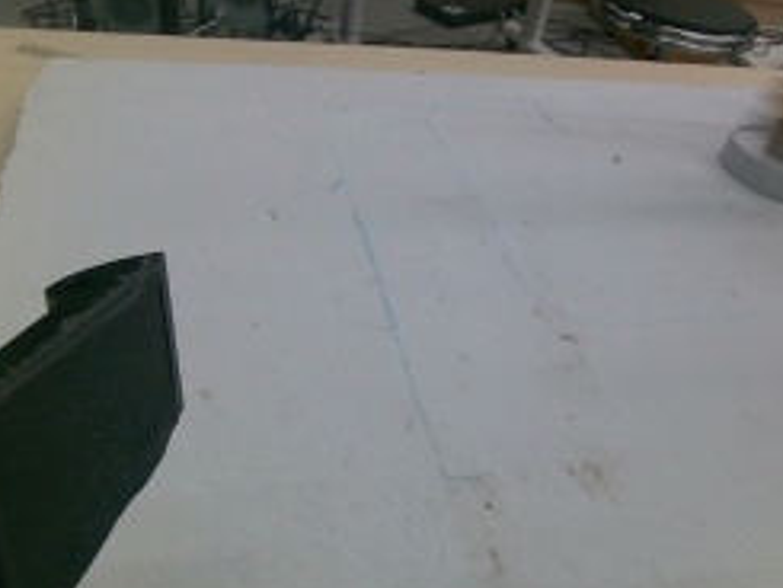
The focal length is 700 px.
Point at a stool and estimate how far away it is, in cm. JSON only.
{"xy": [669, 14], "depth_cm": 125.9}
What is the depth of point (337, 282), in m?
0.25
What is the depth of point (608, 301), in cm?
26.6
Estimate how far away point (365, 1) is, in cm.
233.6
